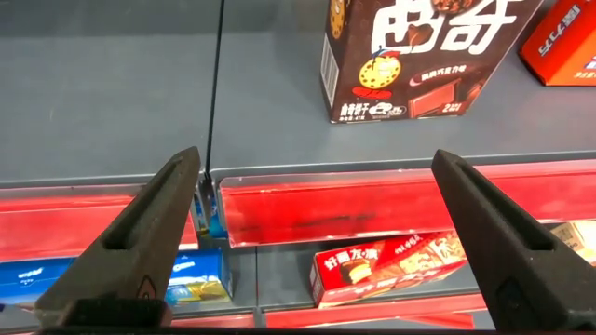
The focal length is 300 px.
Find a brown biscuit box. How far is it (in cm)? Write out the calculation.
Location: (414, 51)
Opposite edges: (321, 61), (499, 61)
Span in the image = 499 - 321 = 178 px
True span ≈ 9.5 cm
Distance = focal length · true span / span in the image = 300 · 9.5 / 178 = 16.0 cm
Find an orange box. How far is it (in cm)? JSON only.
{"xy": [560, 46], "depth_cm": 19.7}
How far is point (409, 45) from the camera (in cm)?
14.5
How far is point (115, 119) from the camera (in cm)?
18.6
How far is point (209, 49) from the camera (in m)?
0.23
